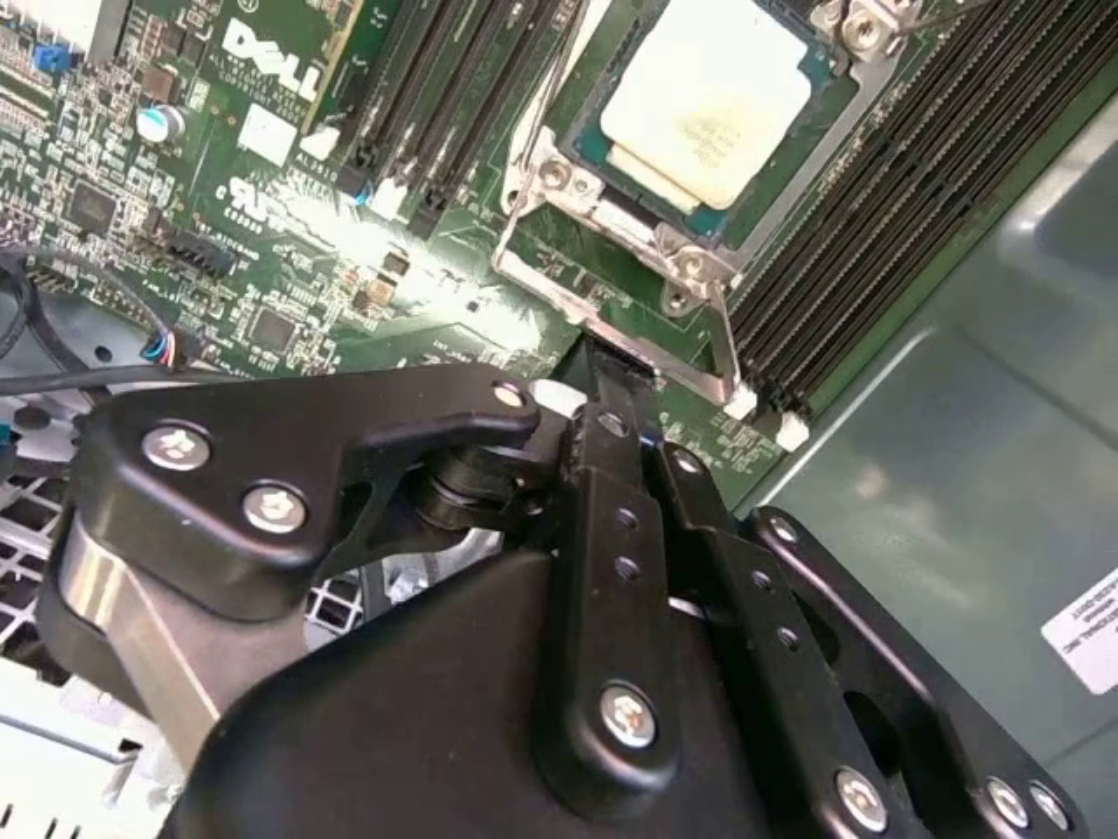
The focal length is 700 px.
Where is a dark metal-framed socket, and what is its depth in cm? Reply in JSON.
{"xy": [577, 184], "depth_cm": 19.0}
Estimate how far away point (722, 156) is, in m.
0.18
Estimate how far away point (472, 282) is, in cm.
20.8
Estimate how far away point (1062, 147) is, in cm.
18.9
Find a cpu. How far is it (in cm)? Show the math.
Pixel: (708, 104)
Endpoints: (635, 52), (776, 146)
Size in the image = sqrt((776 - 635)**2 + (146 - 52)**2) = 169 px
Actual size ~ 4.4 cm
Distance from the camera = focal length * actual size / size in the image = 700 * 4.4 / 169 = 18.2 cm
